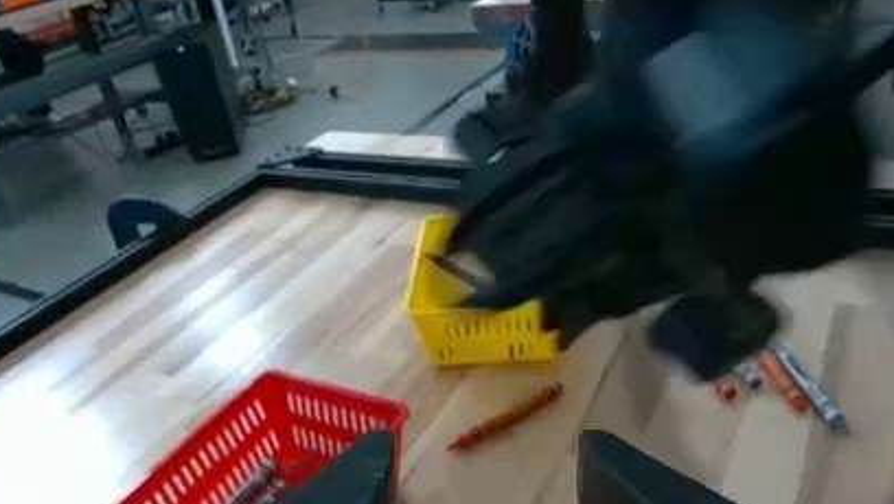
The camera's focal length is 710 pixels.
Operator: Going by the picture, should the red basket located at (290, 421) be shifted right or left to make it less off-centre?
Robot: right
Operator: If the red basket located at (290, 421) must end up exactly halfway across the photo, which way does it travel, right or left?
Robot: right
